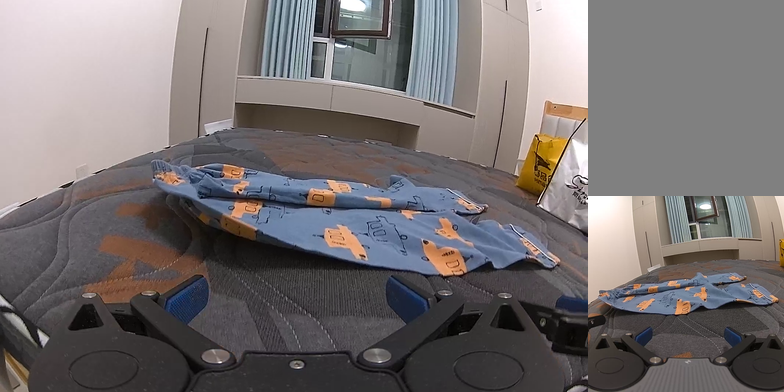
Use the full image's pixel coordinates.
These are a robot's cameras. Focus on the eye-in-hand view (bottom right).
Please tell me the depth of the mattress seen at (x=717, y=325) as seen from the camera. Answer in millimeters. Around 201 mm
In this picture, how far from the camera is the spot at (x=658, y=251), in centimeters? Around 198.1 cm
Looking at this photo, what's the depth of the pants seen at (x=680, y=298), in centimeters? Around 33.7 cm
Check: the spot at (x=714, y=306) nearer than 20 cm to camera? No
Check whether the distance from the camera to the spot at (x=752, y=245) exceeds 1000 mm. Yes
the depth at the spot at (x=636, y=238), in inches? Around 77.4 in
